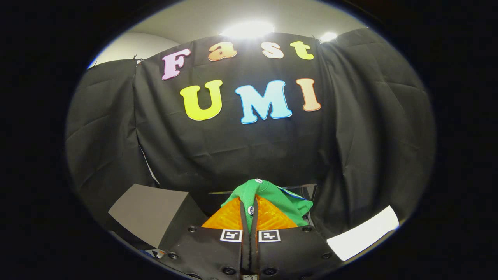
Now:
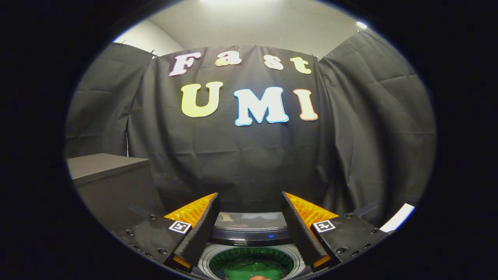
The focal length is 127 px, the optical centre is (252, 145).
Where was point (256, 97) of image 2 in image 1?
[258, 93]
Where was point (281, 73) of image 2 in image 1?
[282, 62]
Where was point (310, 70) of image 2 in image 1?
[313, 56]
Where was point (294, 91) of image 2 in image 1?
[296, 81]
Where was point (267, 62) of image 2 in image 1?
[265, 51]
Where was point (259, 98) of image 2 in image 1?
[261, 94]
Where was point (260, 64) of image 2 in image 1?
[258, 54]
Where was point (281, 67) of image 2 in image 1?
[281, 54]
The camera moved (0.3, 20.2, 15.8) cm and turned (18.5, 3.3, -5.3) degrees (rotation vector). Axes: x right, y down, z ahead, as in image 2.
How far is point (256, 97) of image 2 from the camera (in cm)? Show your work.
Same point in image 1: (258, 93)
Lens distortion: too large to triangulate
Depth ≈ 75.5 cm
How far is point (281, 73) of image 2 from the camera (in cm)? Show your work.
Same point in image 1: (282, 62)
Lens distortion: too large to triangulate
Depth ≈ 80.2 cm
